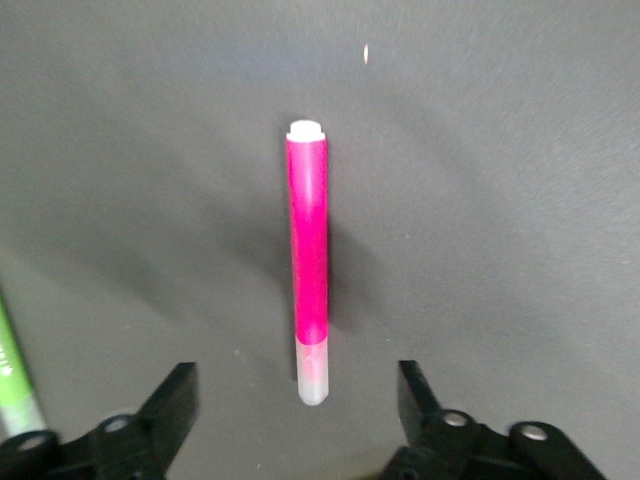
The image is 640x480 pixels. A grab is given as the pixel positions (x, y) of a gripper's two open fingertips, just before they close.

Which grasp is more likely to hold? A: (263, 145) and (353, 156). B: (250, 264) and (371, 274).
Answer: B

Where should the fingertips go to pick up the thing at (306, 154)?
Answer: [[271, 279], [351, 283]]

